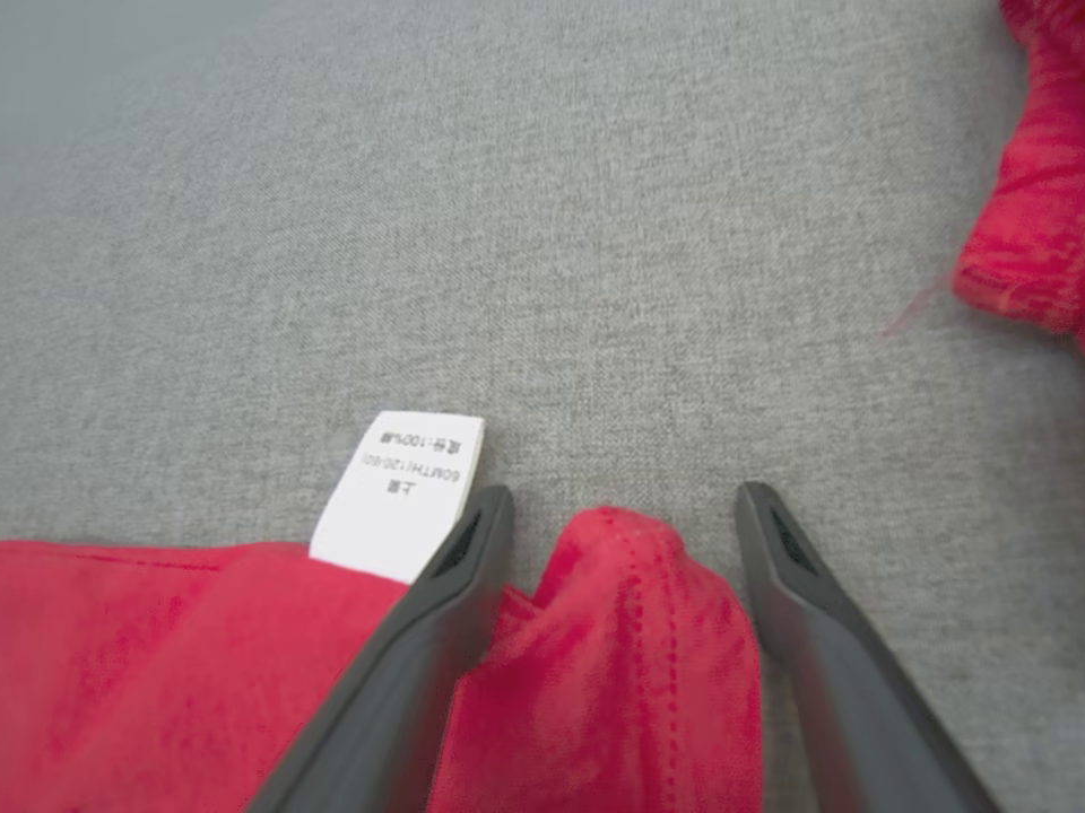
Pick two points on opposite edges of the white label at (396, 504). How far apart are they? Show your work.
True span ≈ 3.1 cm
Opposite edges: (361, 570), (444, 414)
Span in the image = √((444 − 361)² + (570 − 414)²) = 177 px
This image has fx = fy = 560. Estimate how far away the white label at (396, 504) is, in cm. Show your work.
Depth = focal length × true span ÷ span in the image = 560 × 3.1 ÷ 177 = 9.8 cm
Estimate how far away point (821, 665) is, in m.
0.07
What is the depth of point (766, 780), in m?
0.08
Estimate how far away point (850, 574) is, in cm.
9.0
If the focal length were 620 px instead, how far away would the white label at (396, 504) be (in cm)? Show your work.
Depth = focal length × true span ÷ span in the image = 620 × 3.1 ÷ 177 = 10.9 cm
